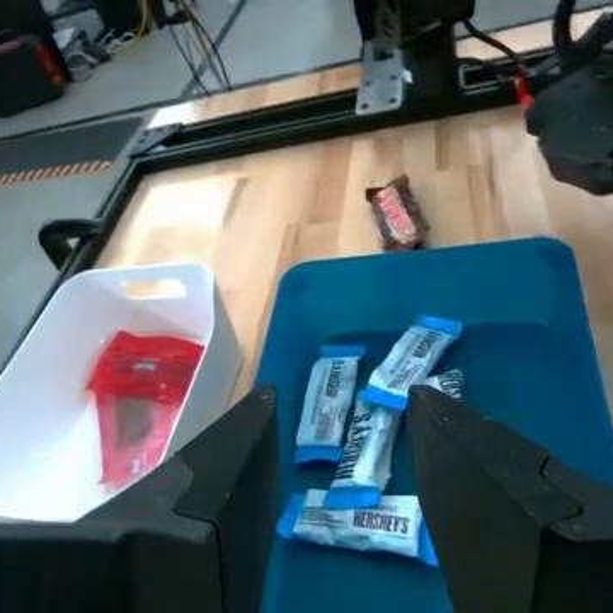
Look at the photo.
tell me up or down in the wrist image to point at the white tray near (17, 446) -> down
